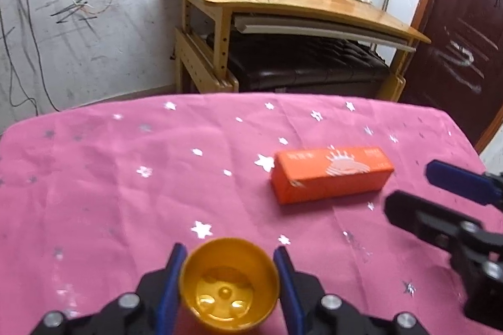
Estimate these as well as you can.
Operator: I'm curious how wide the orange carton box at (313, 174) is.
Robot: Close to 0.032 meters.
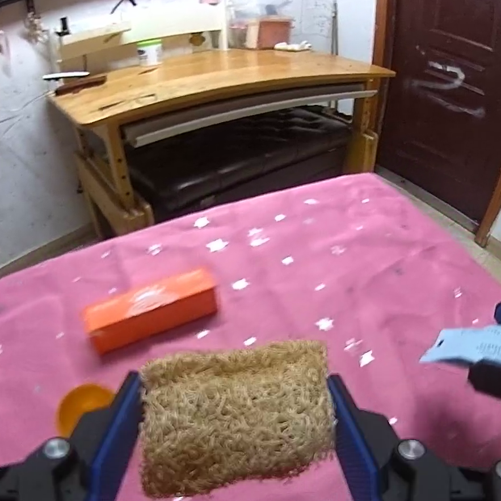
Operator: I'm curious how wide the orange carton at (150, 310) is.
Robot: Close to 0.033 meters.
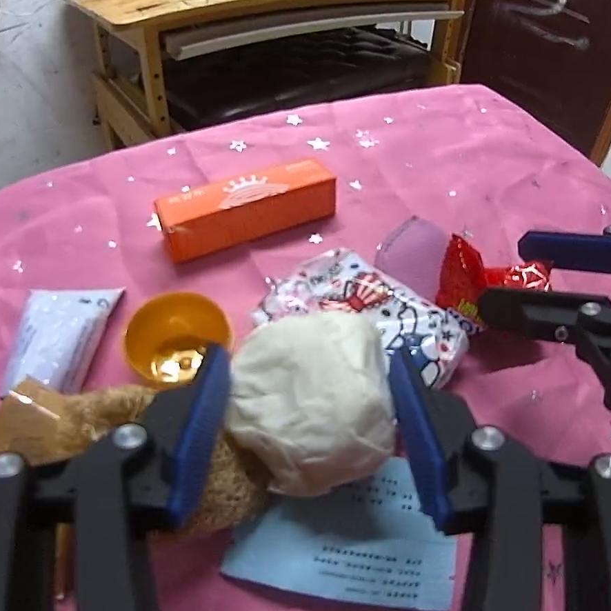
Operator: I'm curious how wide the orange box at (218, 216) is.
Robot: Close to 0.033 meters.
